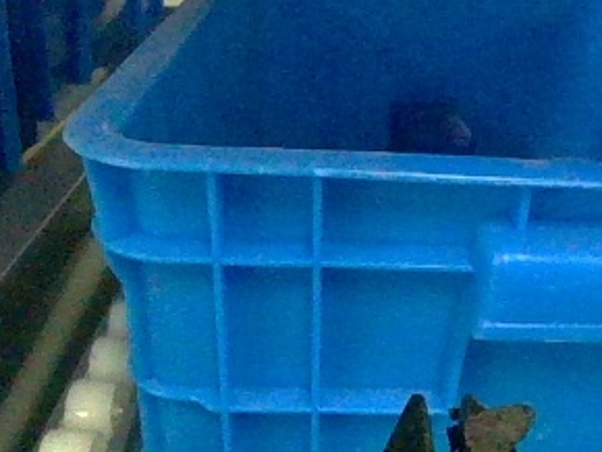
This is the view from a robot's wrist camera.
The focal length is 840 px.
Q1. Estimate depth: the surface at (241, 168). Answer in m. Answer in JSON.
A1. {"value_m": 0.204}

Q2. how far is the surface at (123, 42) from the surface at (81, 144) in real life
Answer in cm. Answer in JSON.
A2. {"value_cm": 70.9}

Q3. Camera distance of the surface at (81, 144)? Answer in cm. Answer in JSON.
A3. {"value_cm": 21.6}

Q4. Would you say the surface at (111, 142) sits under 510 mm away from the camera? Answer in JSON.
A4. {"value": true}

